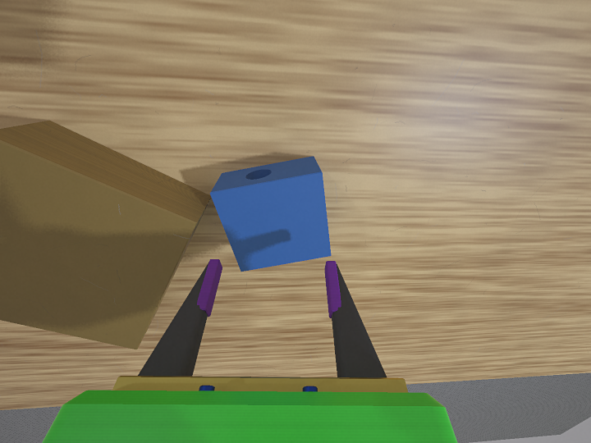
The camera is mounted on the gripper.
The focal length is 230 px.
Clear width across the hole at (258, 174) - 0.7 inches
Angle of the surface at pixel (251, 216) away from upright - 90°
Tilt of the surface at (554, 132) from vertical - 90°
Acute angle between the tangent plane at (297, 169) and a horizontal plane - 90°
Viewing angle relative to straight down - 32°
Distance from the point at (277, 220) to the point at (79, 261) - 5.0 inches
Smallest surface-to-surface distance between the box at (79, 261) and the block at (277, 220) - 0.5 inches
